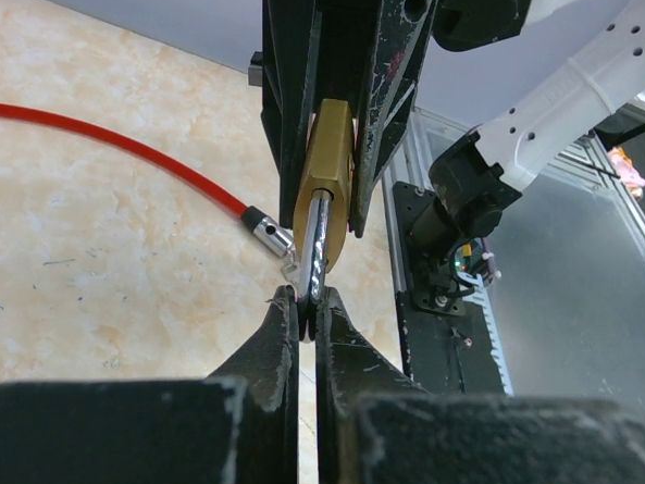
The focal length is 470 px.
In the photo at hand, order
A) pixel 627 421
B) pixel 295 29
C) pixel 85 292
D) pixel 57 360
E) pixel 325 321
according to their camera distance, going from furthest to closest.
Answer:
pixel 85 292, pixel 57 360, pixel 295 29, pixel 325 321, pixel 627 421

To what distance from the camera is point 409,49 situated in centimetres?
16.5

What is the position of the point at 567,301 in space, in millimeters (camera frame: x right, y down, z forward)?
(337, 82, 654)

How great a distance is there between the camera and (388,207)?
61.9cm

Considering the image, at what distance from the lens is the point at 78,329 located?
36.4 centimetres

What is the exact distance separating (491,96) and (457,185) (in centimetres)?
38.0

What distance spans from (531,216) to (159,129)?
0.567 metres

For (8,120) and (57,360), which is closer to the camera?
(57,360)

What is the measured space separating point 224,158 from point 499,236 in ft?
1.315

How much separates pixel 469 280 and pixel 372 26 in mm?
461

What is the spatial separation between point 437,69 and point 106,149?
1.710 feet

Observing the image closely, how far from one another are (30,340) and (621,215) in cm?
95.7

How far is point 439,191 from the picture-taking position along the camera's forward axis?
51.2cm

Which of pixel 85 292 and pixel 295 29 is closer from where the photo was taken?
pixel 295 29

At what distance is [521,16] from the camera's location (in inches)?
11.41

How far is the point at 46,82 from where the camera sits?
1.638 feet

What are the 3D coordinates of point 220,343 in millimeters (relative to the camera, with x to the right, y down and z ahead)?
(-89, 88, 407)

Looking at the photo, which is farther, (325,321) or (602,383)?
(602,383)

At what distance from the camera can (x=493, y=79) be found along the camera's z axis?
0.765 meters

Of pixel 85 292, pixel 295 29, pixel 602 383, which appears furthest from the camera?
pixel 602 383

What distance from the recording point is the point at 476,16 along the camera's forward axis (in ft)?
0.900

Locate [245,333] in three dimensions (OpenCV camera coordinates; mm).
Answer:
(-70, 82, 423)

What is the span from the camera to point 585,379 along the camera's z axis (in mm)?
572
